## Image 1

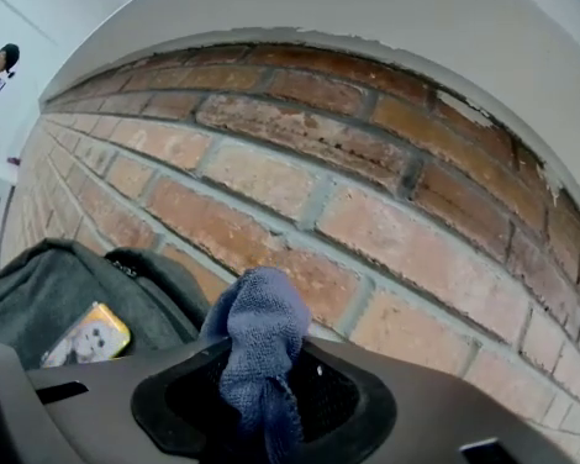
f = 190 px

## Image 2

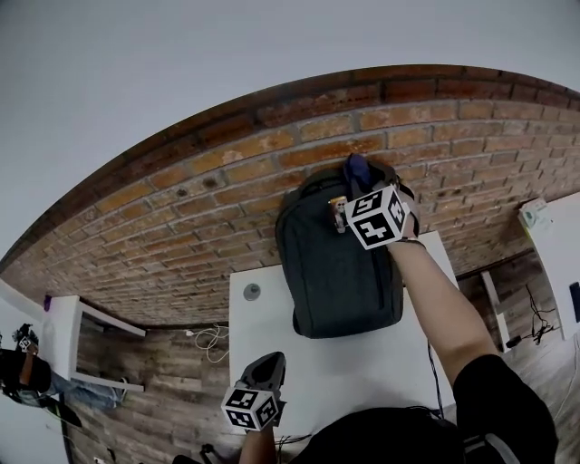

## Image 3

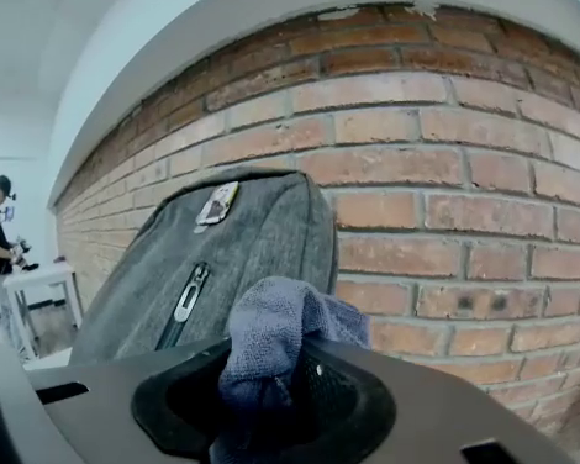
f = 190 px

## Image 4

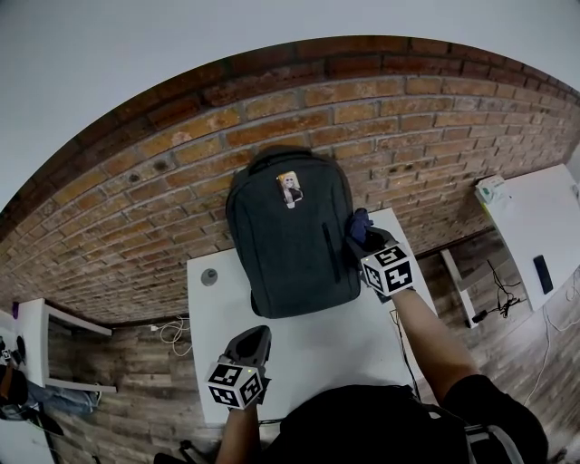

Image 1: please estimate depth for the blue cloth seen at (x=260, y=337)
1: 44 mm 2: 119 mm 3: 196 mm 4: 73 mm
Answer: 4
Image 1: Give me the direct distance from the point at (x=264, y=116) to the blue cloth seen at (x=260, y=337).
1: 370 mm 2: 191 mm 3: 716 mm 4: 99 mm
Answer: 2
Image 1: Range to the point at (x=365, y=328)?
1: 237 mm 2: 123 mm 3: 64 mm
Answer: 2
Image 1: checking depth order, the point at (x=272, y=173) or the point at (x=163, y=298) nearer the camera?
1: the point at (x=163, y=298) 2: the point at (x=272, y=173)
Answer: 1
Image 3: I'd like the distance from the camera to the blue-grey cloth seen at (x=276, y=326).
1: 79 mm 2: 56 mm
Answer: 1
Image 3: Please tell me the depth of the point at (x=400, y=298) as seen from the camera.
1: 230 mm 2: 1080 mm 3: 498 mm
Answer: 1
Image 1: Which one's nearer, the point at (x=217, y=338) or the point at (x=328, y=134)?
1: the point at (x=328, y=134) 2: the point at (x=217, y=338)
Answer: 2
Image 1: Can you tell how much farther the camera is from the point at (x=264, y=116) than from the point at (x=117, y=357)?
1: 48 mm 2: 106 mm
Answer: 2
